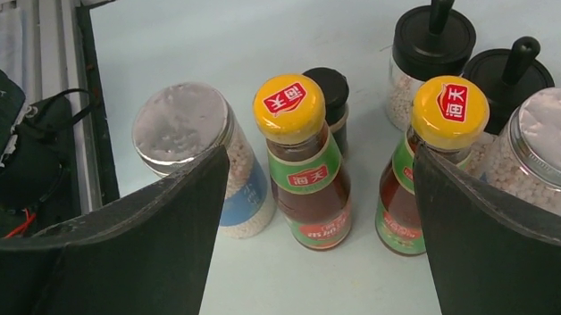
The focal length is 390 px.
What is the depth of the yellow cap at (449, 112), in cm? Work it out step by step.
Actual size ~ 3.1 cm
Endpoints: (414, 101), (485, 125)
Apparent size = sqrt((485 - 414)**2 + (125 - 101)**2) = 75 px
Depth = focal length * actual size / apparent size = 390 * 3.1 / 75 = 16.1 cm
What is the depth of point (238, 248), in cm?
32.8
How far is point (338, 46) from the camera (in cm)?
43.9
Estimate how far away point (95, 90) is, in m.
0.442
